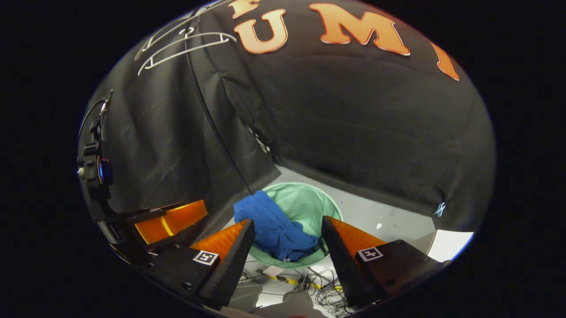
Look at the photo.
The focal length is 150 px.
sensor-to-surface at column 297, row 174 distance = 114.2 centimeters
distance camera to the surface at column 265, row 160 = 109.1 centimeters
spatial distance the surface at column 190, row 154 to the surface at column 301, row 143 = 70.0 centimeters
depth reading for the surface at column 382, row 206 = 83.7 centimeters
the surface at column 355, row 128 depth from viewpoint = 59.7 centimeters
